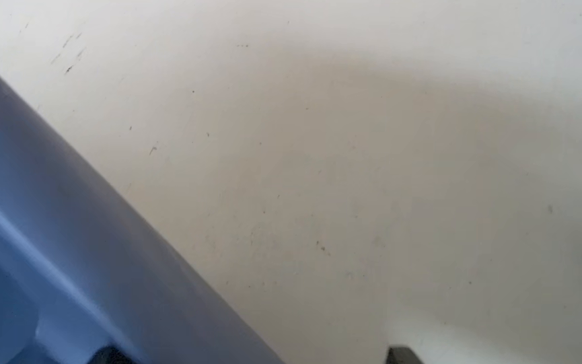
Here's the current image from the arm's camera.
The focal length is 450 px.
Between the point at (323, 134) and the point at (448, 211), the greater distance from the camera belongs to the point at (323, 134).
Measured from the camera, the point at (565, 237) is 19.7 cm away.
The point at (426, 66) has a depth from the camera of 23.9 cm.
From where the picture was taken, the point at (293, 282) is about 23.0 cm away.
The point at (475, 58) sits 23.2 cm from the camera.
The point at (318, 133) has a depth from the camera of 24.9 cm.
